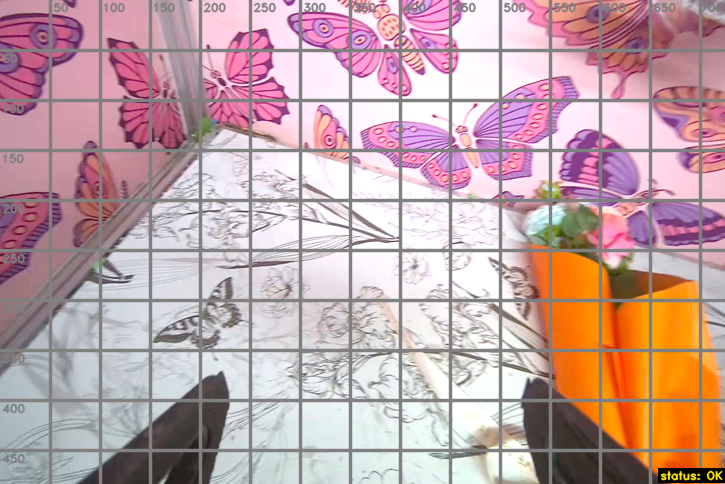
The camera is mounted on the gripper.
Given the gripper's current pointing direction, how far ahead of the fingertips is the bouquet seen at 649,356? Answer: approximately 14.0 cm
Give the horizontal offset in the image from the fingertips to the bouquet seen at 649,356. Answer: 26.7 cm right
